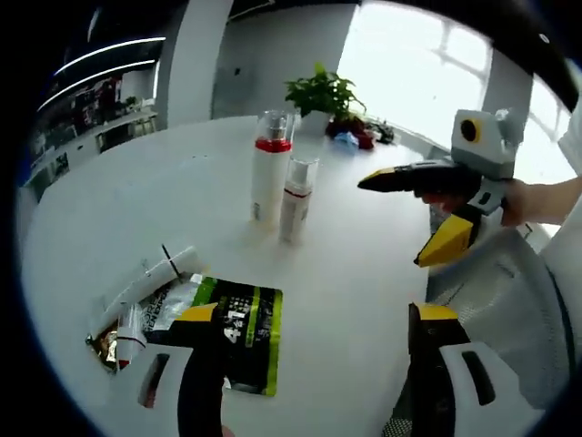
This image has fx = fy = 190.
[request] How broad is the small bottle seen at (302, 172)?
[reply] Roughly 1.2 inches
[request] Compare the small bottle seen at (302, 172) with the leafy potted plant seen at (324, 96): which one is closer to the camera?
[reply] The small bottle
